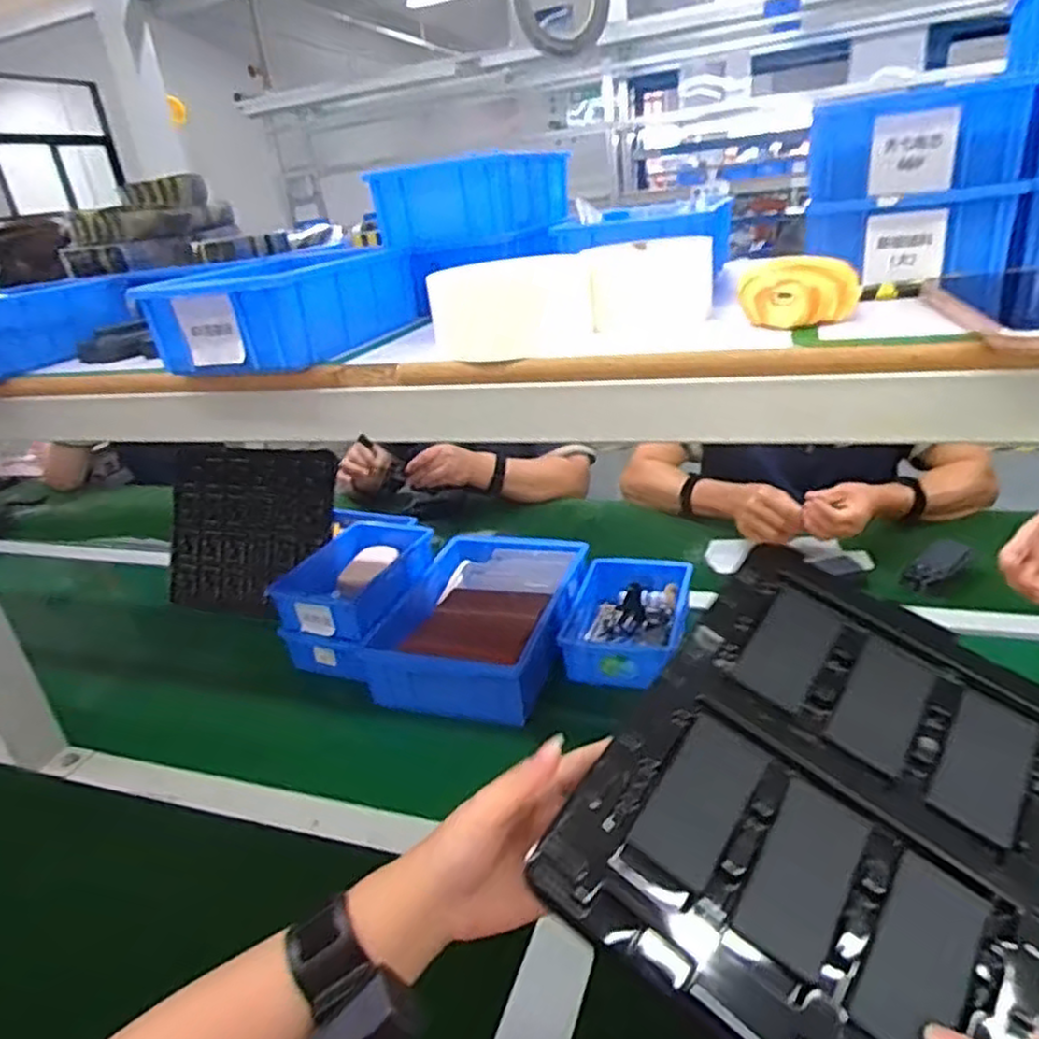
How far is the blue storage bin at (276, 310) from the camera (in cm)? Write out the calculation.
Edges: (150, 336), (416, 288)
Real size ≈ 21.3 cm
Apparent size = √((416 − 150)² + (336 − 288)²) = 270 px
Focal length ≈ 720 px
Depth = focal length × real size ÷ apparent size = 720 × 21.3 ÷ 270 = 56.8 cm
